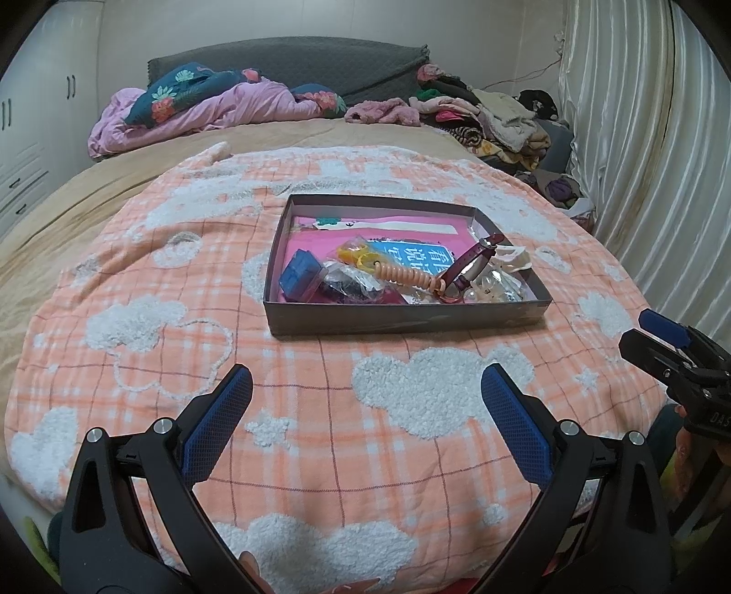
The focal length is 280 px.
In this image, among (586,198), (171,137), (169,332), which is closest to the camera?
(169,332)

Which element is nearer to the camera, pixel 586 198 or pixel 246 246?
pixel 246 246

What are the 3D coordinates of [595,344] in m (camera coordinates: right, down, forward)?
(0.297, 0.069, 0.267)

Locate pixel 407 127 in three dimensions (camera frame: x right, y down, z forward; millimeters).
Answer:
(228, -877, 1317)

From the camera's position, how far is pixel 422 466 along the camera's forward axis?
175mm

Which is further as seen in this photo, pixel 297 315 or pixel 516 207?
pixel 516 207

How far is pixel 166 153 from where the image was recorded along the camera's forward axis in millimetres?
801

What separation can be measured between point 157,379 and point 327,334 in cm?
16.5

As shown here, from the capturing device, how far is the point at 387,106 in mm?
1385

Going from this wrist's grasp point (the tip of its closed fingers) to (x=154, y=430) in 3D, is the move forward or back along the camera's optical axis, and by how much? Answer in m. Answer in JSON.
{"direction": "back", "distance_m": 0.073}

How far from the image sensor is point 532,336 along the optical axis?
0.281m

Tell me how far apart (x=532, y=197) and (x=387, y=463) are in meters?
0.764

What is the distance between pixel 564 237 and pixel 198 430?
66.2 cm

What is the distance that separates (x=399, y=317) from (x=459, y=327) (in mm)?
71

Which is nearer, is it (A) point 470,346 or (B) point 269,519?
(B) point 269,519

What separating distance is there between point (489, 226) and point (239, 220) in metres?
0.377

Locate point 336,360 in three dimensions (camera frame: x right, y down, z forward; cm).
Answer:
(-2.4, 5.9, 23.4)

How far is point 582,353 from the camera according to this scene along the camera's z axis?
0.849 ft

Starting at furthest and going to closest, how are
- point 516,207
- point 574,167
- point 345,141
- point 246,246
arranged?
point 574,167 → point 345,141 → point 516,207 → point 246,246

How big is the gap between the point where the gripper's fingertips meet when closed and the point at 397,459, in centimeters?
10.4

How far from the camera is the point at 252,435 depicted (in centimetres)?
17.7

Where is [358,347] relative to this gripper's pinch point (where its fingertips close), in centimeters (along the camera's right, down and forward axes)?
(-0.5, 1.5, 11.7)

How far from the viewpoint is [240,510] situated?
0.136 meters

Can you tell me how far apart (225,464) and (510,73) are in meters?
2.852

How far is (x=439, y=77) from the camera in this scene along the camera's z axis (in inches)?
61.71

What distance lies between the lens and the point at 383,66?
1575 millimetres

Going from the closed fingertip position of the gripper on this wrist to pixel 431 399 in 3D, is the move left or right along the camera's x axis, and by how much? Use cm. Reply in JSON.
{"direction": "right", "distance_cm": 5.6}
